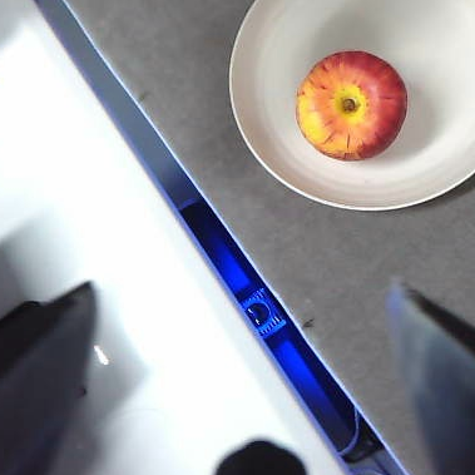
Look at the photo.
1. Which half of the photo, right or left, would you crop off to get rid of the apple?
right
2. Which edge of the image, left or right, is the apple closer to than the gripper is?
right
